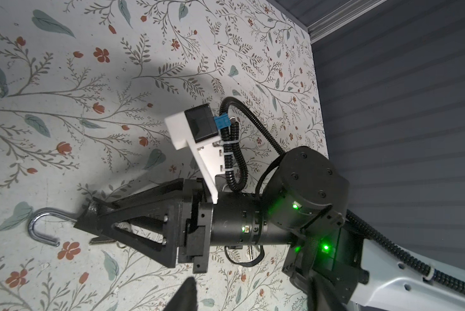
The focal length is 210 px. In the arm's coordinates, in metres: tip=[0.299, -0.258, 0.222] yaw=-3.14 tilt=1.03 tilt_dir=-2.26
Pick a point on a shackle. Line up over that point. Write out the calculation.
Shackle: at (44, 226)
Where the gripper would land: (110, 253)
Error right in the picture ≈ -0.057 m
Error up in the picture ≈ 0.026 m
Picture right, in the arm's axes = (cos(yaw), sin(yaw)) = (cos(-3.14), sin(-3.14)) = (-1.000, -0.002)
Picture up, in the arm's axes = (-sin(yaw), cos(yaw)) = (0.002, -1.000)
Move = error right × picture right + error up × picture up = -0.057 × (-1.000, -0.002) + 0.026 × (0.002, -1.000) = (0.057, -0.026) m
Goal = tip + move = (0.299, -0.258) + (0.057, -0.026) = (0.356, -0.284) m
Length of the move = √(0.057² + (-0.026)²) = 0.063 m
Lined up before the move (within 0.02 m)? 0.063 ≥ 0.02, so no
